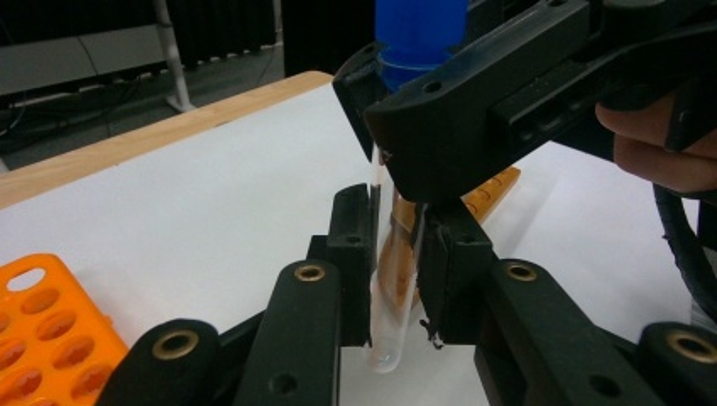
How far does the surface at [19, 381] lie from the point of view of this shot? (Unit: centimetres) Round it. 17
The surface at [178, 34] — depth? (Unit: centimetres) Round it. 204
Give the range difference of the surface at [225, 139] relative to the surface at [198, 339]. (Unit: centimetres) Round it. 38
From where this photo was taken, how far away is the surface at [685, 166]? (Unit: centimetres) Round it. 13
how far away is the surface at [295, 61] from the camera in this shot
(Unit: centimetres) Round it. 154
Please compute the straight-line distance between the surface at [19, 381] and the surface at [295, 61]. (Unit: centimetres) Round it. 153
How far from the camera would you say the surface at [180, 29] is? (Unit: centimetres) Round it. 204
